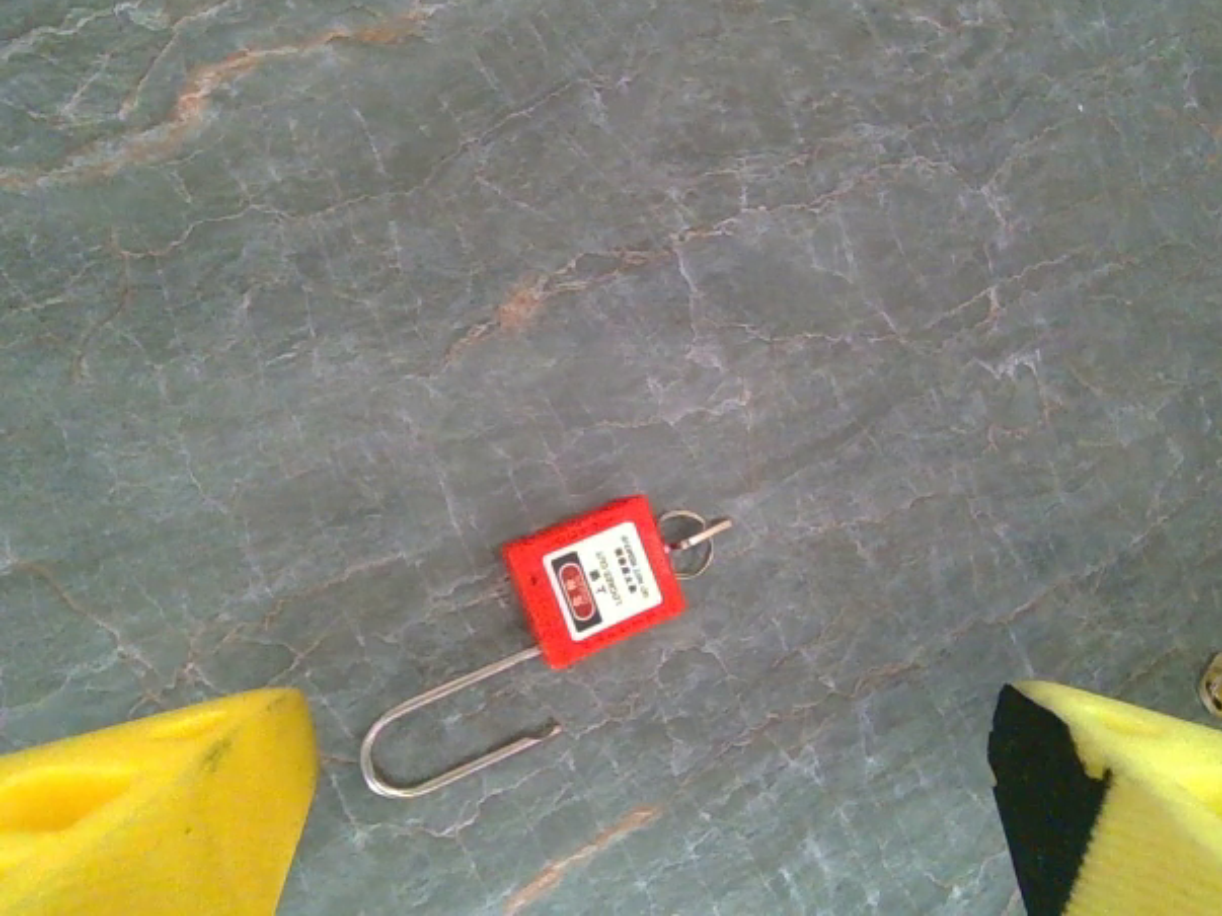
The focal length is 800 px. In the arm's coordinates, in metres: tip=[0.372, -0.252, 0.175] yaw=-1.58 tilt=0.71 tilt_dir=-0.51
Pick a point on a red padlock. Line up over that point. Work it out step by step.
Red padlock: pixel (592, 582)
Spot straight below the gripper: (456, 625)
Offset right in the picture: about 0.036 m
Offset up in the picture: about 0.012 m
Picture right, in the arm's axes = (cos(yaw), sin(yaw)) = (cos(-1.58), sin(-1.58)) = (-0.009, -1.000)
Picture up, in the arm's axes = (-sin(yaw), cos(yaw)) = (1.000, -0.009)
Move = offset right * picture right + offset up * picture up = 0.036 * (-0.009, -1.000) + 0.012 * (1.000, -0.009) = (0.012, -0.036) m
Target = tip + move = (0.372, -0.252) + (0.012, -0.036) = (0.384, -0.288) m
Length of the move = sqrt(0.012^2 + (-0.036)^2) = 0.038 m
Already lined up (within 0.02 m)? 0.038 >= 0.02, so no
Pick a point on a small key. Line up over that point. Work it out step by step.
Small key: pixel (696, 538)
Spot straight below the gripper: (456, 625)
Offset right in the picture: about 0.076 m
Offset up in the picture: about 0.026 m
Picture right, in the arm's axes = (cos(yaw), sin(yaw)) = (cos(-1.58), sin(-1.58)) = (-0.009, -1.000)
Picture up, in the arm's axes = (-sin(yaw), cos(yaw)) = (1.000, -0.009)
Move = offset right * picture right + offset up * picture up = 0.076 * (-0.009, -1.000) + 0.026 * (1.000, -0.009) = (0.025, -0.076) m
Target = tip + move = (0.372, -0.252) + (0.025, -0.076) = (0.397, -0.328) m
Length of the move = sqrt(0.025^2 + (-0.076)^2) = 0.080 m
Already lined up (within 0.02 m)? 0.080 >= 0.02, so no
